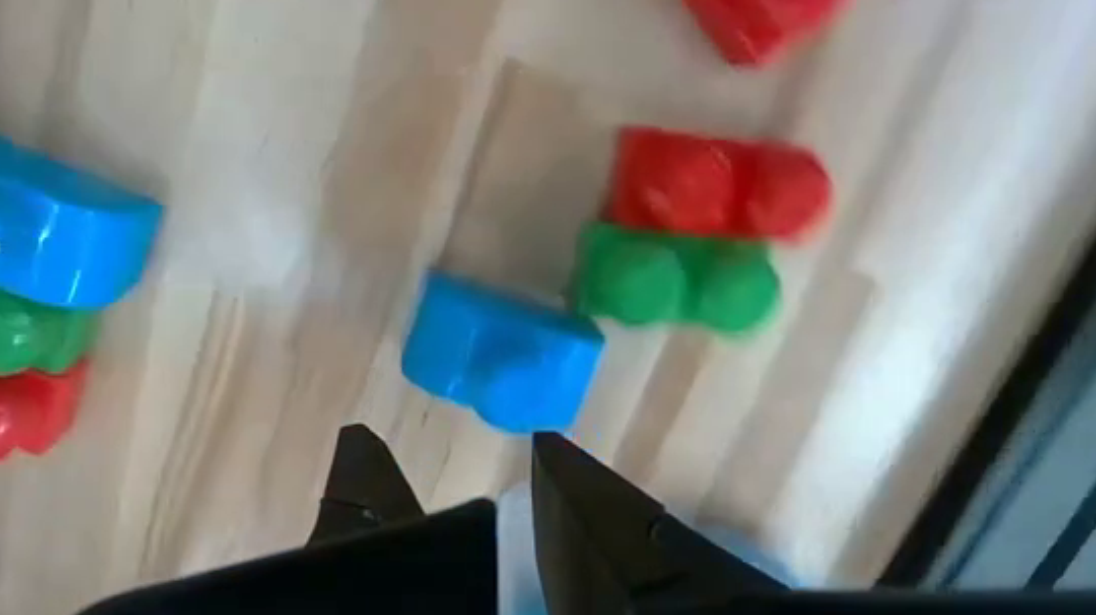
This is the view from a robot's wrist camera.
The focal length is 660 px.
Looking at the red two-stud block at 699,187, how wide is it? Approximately 3 cm.
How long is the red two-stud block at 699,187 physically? Around 7 cm, longest side.
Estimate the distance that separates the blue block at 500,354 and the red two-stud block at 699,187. roughly 8 cm
